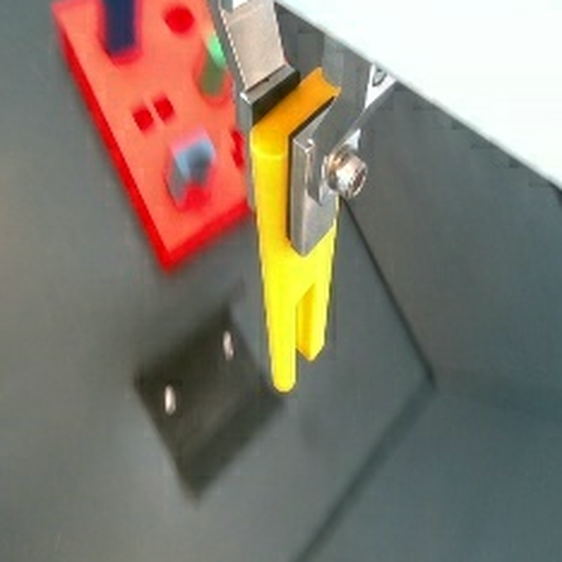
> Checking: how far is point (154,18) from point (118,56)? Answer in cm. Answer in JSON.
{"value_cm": 6.0}
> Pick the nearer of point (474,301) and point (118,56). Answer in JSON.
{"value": "point (118,56)"}
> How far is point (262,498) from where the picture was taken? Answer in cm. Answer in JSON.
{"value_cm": 40.6}
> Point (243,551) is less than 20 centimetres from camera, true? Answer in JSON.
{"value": false}
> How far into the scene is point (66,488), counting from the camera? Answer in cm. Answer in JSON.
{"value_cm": 34.0}
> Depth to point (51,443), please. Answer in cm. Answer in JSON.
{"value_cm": 34.3}
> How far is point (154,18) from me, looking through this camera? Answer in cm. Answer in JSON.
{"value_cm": 41.9}
